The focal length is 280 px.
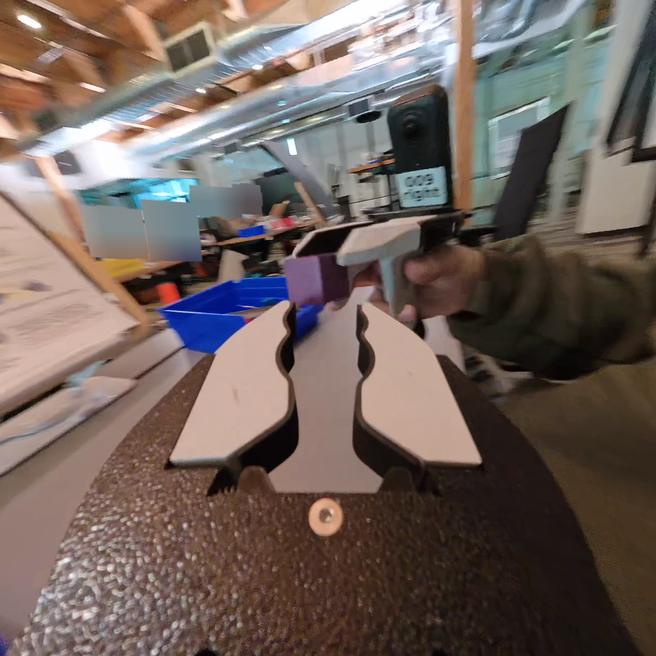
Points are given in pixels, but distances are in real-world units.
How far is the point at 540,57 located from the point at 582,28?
73.40 inches

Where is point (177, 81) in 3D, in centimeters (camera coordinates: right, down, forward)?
(-179.9, -295.7, 329.7)

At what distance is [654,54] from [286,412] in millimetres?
782

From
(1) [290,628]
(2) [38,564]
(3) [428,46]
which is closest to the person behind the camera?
(1) [290,628]

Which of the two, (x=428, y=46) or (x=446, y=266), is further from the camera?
(x=428, y=46)

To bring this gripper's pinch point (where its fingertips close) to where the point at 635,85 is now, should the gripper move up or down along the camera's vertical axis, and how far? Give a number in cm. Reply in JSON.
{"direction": "up", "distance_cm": 50.1}

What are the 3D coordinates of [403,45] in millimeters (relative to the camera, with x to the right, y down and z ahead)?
(1185, -4448, 4330)

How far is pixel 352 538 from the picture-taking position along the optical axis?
46mm

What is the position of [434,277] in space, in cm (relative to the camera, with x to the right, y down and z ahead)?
(7.5, -3.6, 19.5)

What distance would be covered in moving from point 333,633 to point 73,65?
20.413 feet

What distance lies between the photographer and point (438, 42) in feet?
12.544

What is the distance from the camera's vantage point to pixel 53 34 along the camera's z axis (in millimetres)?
3272

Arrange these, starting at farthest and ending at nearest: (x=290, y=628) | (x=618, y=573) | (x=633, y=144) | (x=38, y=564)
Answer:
(x=633, y=144) → (x=38, y=564) → (x=618, y=573) → (x=290, y=628)

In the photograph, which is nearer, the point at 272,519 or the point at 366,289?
the point at 272,519

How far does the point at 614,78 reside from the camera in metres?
2.592

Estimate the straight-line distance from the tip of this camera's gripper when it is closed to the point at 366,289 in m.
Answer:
0.626

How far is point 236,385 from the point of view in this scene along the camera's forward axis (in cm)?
8.1

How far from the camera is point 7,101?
13.229 ft

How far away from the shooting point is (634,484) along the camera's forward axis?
145 mm

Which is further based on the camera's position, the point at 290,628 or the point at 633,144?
the point at 633,144

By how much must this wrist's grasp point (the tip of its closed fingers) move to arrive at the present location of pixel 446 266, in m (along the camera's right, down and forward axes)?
(0.089, -0.035, 0.064)

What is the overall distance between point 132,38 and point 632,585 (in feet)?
17.664

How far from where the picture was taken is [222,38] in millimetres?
3016

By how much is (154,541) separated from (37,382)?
1.548ft

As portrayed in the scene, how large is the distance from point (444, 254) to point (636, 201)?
4431 millimetres

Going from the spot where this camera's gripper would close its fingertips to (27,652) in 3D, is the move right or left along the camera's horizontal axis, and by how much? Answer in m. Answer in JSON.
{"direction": "left", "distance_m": 0.042}

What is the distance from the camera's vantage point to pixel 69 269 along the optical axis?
470mm
